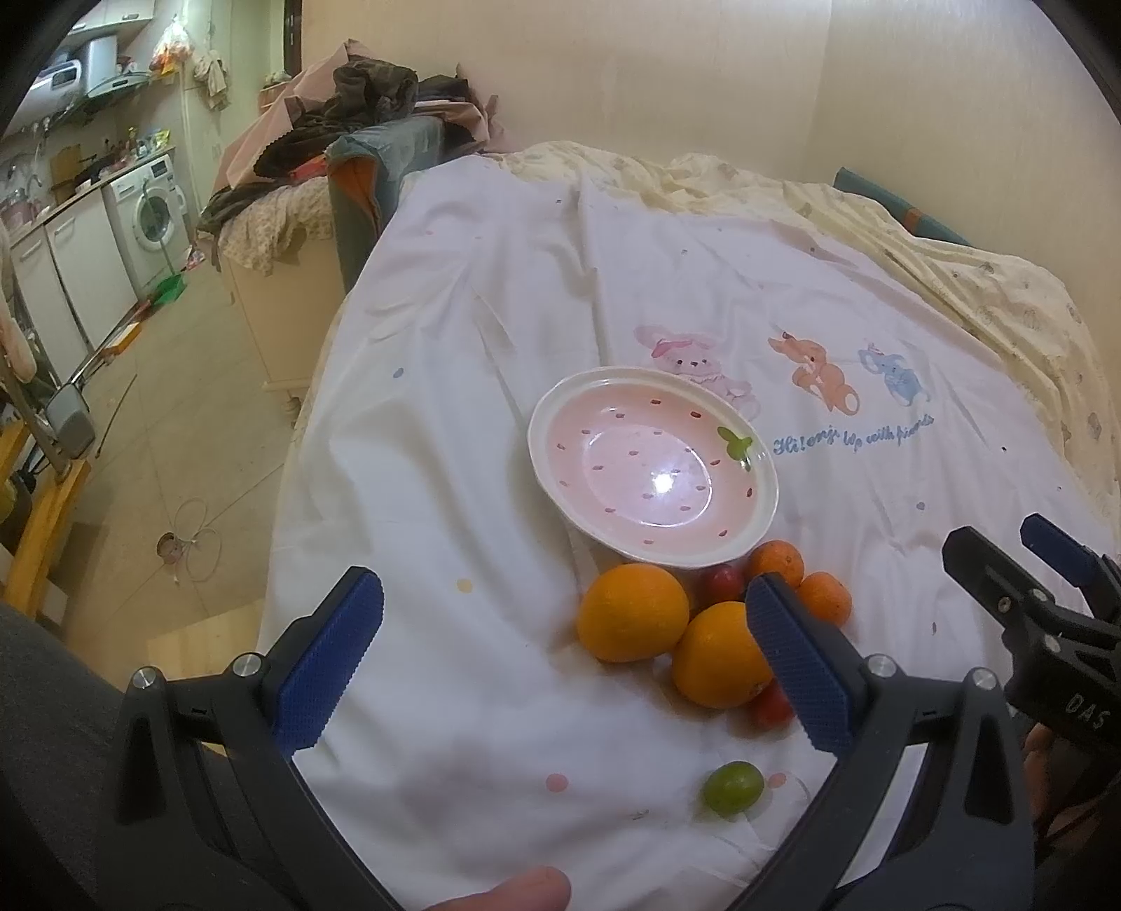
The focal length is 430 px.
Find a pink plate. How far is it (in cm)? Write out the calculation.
Location: (648, 463)
Edges: (535, 407), (769, 524)
Apparent size = sqrt((769 - 535)^2 + (524 - 407)^2) = 262 px
Physical size ≈ 19.7 cm
Depth = focal length * physical size / apparent size = 430 * 19.7 / 262 = 32.3 cm
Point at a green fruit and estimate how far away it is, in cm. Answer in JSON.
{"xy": [733, 785], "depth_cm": 15.4}
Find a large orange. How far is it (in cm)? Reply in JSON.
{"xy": [721, 668], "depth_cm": 19.1}
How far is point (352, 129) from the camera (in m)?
0.56
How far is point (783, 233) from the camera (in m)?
0.76
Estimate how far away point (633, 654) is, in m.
0.21
